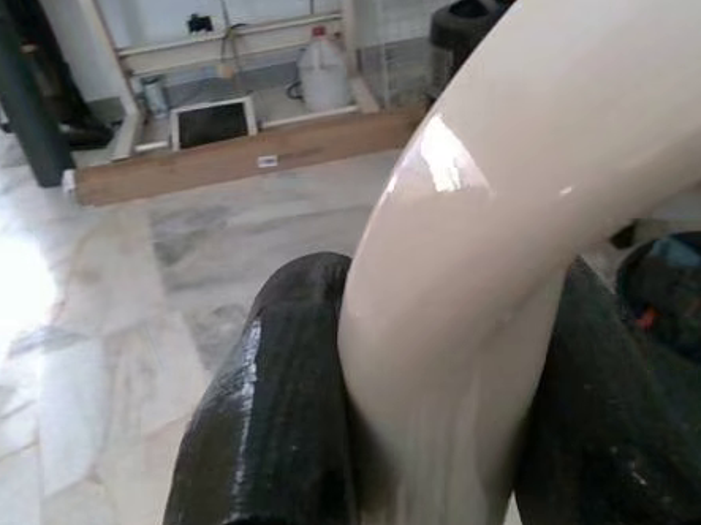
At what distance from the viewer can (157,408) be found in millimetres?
1111

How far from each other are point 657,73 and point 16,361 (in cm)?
140.0

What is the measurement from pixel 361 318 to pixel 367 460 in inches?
0.72

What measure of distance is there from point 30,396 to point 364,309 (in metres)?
1.29

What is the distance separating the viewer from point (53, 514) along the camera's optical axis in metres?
0.96

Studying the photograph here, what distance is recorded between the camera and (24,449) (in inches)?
42.12

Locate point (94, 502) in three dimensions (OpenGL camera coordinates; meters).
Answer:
(-0.397, -0.371, -0.968)

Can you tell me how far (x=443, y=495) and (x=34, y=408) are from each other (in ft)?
4.11

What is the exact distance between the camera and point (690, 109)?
6.4 centimetres

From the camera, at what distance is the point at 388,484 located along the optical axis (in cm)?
7.0

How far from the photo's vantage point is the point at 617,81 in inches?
2.60

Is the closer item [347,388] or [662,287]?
[347,388]

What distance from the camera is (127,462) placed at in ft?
3.35

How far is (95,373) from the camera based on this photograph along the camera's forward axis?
1.20m

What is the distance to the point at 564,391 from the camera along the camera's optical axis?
0.06 m

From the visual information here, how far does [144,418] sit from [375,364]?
3.701 feet

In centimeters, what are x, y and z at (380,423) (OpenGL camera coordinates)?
(0.3, -1.6, -6.4)

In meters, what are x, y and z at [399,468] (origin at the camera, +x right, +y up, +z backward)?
(0.005, -0.022, -0.067)
